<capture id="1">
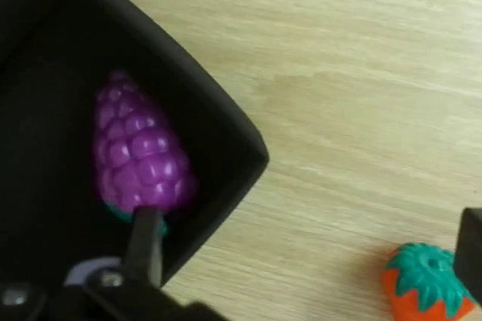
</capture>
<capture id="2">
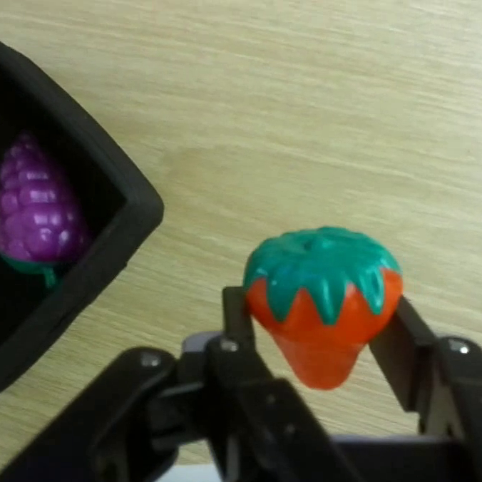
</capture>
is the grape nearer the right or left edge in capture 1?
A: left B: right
A
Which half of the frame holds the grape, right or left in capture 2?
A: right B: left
B
